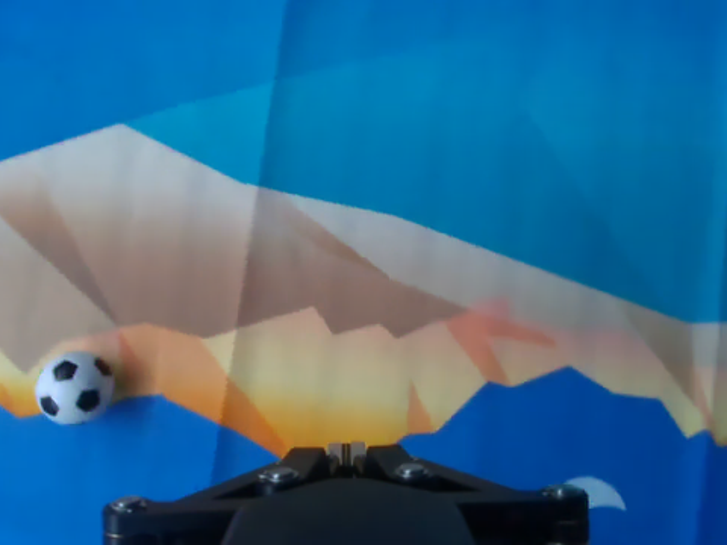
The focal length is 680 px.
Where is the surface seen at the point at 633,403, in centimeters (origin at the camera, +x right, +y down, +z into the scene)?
(12.6, 6.1, 32.3)

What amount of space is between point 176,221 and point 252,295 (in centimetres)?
5.5

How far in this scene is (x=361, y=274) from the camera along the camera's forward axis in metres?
0.34

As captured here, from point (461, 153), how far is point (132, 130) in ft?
0.56

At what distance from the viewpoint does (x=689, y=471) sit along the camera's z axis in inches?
12.52

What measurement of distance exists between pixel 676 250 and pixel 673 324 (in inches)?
1.38

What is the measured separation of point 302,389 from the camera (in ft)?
1.11

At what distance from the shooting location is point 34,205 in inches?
14.14

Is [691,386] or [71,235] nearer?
[691,386]

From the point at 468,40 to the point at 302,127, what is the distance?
9.4 centimetres

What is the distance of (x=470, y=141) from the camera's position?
0.34 metres

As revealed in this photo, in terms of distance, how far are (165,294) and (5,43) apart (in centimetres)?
16.3

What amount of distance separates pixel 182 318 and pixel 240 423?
60 millimetres

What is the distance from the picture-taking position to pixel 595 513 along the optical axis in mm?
321

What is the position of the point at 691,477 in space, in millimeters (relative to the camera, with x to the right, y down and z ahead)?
(151, 94, 318)

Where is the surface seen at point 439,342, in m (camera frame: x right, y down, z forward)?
(0.037, 0.034, 0.334)

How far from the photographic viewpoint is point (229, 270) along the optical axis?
0.35 metres

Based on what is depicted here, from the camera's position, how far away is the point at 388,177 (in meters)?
0.34

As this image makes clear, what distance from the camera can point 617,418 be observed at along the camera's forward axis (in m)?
0.32

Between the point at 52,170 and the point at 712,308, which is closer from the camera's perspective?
the point at 712,308
